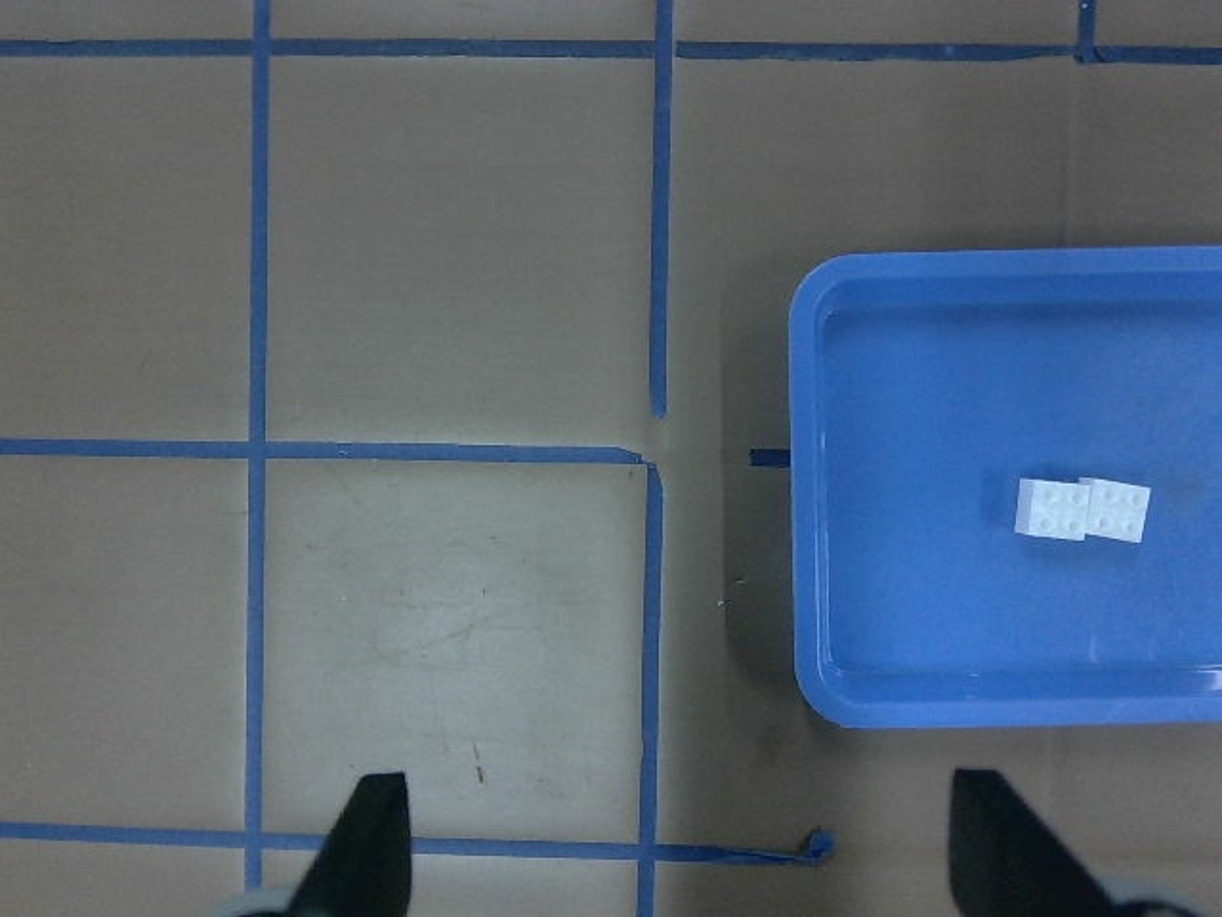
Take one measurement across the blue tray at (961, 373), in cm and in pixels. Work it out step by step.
Actual size ≈ 26.5 cm
Edges: (1006, 253), (1006, 725)
Apparent size = 725 - 253 = 472 px
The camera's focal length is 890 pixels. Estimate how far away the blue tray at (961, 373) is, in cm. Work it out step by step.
Distance = focal length · actual size / apparent size = 890 · 26.5 / 472 = 50.0 cm
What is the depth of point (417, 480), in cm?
53.9
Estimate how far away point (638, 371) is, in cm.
53.3
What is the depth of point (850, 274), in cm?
49.6
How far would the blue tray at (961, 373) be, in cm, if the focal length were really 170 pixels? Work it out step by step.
Distance = focal length · actual size / apparent size = 170 · 26.5 / 472 = 9.5 cm
